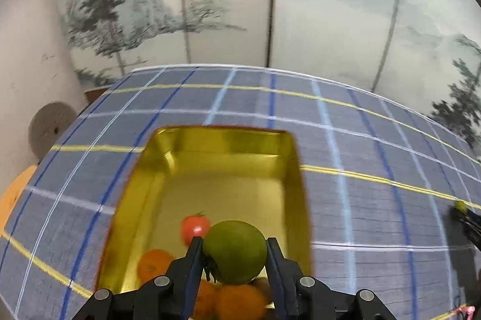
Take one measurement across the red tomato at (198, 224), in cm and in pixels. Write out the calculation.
Real size ≈ 3.0 cm
Edge pixels: (181, 234), (208, 219)
Size in pixels = √((208 - 181)² + (234 - 219)²) = 31 px
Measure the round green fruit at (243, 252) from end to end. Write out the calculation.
Real size ≈ 3.3 cm
Edge pixels: (203, 252), (266, 252)
Size in pixels = 266 - 203 = 63 px
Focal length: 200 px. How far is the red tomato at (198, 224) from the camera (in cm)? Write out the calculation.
Depth = focal length · real size / size in pixels = 200 · 3.0 / 31 = 19.4 cm
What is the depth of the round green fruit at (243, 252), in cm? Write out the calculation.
Depth = focal length · real size / size in pixels = 200 · 3.3 / 63 = 10.5 cm
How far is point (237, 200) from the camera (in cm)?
23.5
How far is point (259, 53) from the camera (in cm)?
72.8
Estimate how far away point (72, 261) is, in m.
0.183
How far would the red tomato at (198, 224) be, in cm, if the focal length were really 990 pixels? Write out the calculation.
Depth = focal length · real size / size in pixels = 990 · 3.0 / 31 = 95.8 cm
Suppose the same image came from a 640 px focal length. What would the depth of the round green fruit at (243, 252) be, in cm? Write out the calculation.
Depth = focal length · real size / size in pixels = 640 · 3.3 / 63 = 33.5 cm
